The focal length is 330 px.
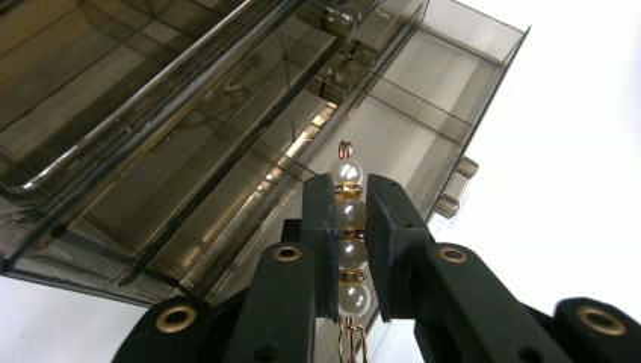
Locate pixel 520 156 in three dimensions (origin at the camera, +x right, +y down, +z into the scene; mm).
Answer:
(116, -15, 189)

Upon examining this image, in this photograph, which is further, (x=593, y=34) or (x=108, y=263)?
(x=593, y=34)

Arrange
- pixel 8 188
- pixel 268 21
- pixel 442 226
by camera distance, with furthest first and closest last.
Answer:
pixel 442 226 > pixel 268 21 > pixel 8 188

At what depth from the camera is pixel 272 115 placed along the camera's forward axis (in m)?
0.114

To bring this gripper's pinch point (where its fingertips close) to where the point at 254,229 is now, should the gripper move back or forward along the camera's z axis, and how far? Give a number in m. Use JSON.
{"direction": "forward", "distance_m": 0.050}

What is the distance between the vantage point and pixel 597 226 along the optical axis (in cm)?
17.2

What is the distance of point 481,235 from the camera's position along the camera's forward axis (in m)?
0.168

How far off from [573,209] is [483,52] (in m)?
0.113

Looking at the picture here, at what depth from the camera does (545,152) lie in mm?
191

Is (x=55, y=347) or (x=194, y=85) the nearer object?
(x=194, y=85)

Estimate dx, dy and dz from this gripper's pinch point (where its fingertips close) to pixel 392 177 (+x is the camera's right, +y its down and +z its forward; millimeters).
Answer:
(30, -10, 66)

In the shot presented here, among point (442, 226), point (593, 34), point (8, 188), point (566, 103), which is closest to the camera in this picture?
point (8, 188)

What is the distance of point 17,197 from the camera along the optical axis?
0.060 meters

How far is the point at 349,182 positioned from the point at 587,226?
15.5 centimetres

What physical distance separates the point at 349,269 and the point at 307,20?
7.7 centimetres

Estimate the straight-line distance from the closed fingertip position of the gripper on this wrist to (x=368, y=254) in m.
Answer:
0.028

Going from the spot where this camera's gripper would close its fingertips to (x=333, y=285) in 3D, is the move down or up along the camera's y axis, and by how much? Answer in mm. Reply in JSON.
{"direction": "down", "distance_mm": 17}

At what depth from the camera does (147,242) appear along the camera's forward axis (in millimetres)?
87

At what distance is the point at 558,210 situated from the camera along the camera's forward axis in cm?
17.5

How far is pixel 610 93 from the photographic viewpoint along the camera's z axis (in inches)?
8.34

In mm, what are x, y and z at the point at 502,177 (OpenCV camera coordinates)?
(102, -2, 183)

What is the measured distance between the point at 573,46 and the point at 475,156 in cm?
12.7

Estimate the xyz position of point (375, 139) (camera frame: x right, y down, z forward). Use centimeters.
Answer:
(3.2, -2.4, 19.0)

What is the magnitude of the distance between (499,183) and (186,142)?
167 mm

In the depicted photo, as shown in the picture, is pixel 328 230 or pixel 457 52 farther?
pixel 457 52

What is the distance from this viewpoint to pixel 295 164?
175mm

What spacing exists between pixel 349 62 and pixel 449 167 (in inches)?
2.71
